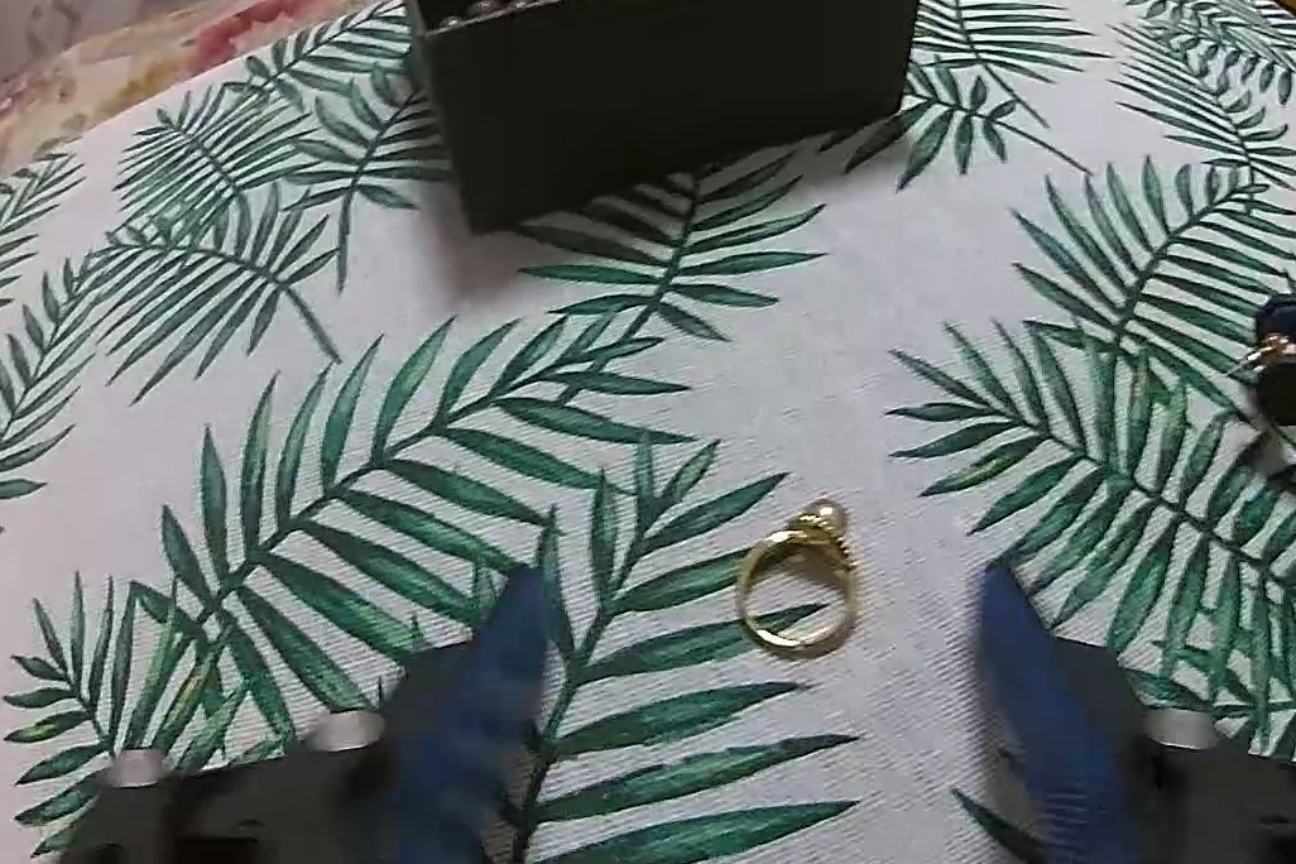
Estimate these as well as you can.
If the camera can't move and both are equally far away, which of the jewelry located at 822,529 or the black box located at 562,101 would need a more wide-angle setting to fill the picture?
The black box

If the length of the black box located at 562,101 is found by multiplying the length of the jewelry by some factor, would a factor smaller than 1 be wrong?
Yes

